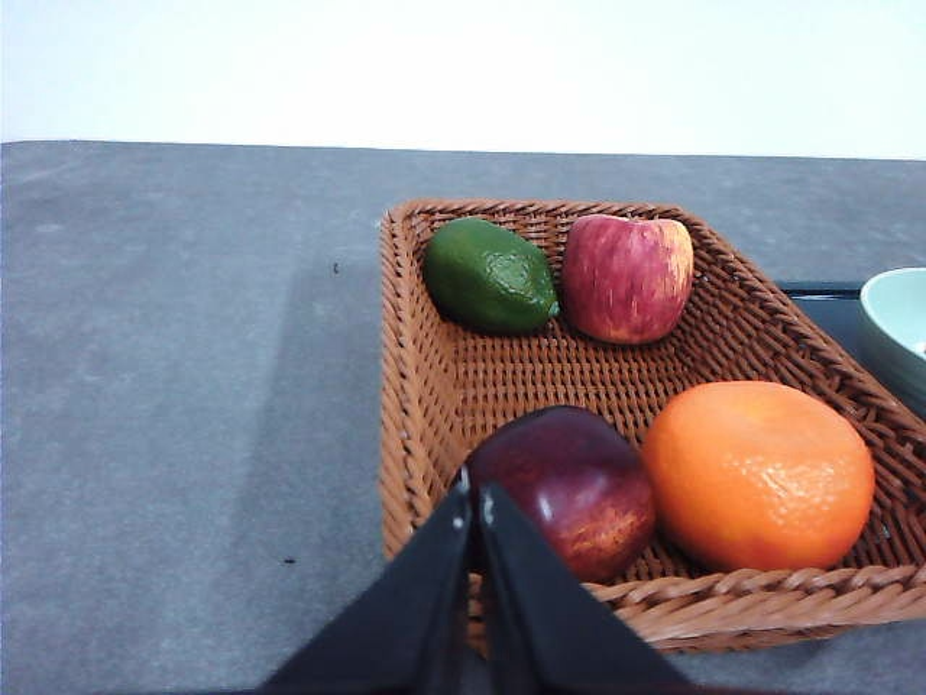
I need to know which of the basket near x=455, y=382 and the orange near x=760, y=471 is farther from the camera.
The basket sits farther back.
